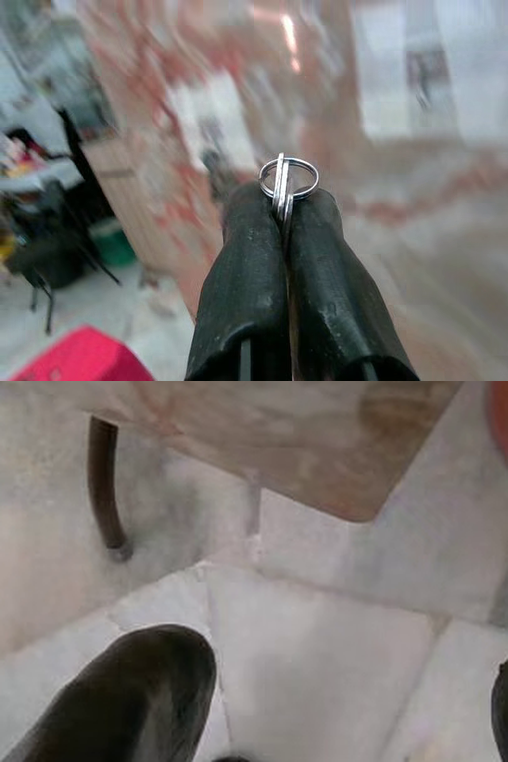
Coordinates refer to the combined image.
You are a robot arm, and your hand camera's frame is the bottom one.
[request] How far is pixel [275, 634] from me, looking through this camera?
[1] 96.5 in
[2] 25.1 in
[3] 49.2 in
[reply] 2
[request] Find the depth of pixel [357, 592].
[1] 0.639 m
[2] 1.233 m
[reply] 1
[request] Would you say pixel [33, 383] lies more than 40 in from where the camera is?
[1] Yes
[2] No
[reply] 2
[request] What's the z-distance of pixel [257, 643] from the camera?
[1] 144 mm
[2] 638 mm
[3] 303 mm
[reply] 2
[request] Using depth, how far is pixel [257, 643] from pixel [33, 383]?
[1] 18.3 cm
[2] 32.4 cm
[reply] 2
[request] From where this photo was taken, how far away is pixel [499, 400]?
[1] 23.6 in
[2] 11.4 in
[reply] 1
